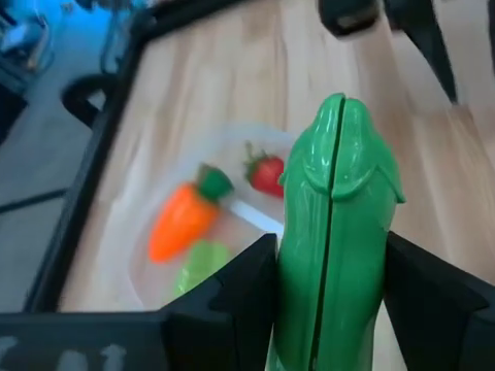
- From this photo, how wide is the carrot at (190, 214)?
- 4.2 cm
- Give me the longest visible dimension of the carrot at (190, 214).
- 9.4 cm
